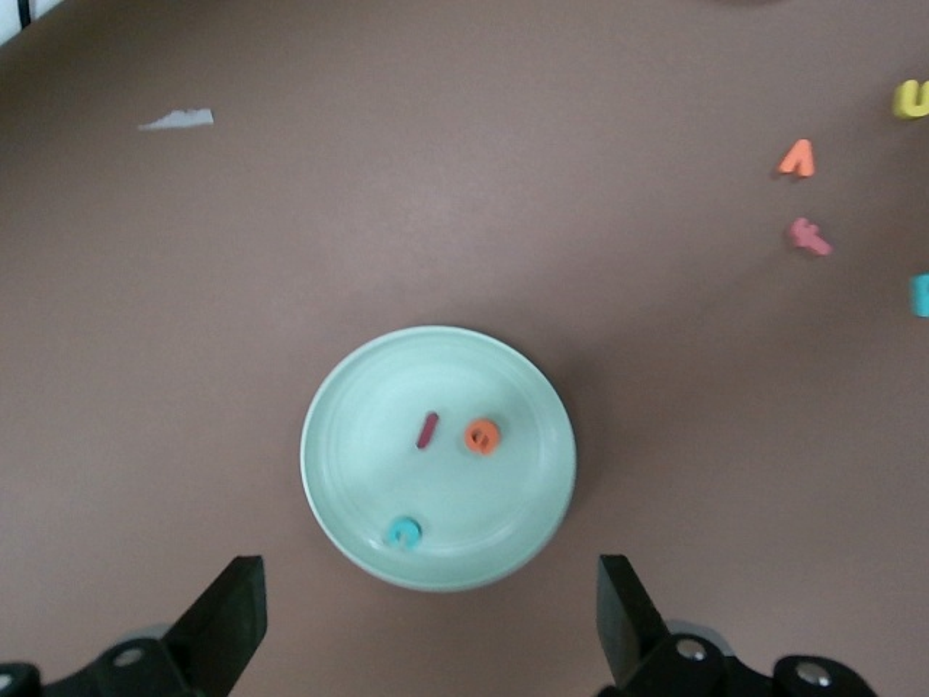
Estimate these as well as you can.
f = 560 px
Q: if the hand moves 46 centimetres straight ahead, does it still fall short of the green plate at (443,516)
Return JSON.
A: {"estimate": false}
